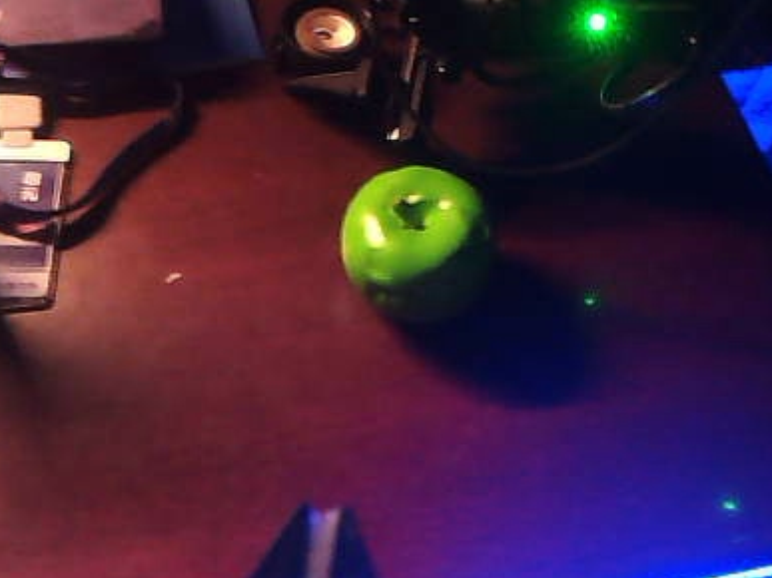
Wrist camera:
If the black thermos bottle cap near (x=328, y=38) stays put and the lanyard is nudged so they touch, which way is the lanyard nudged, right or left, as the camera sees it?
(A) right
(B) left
A
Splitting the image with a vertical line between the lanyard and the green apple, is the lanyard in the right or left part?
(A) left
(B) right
A
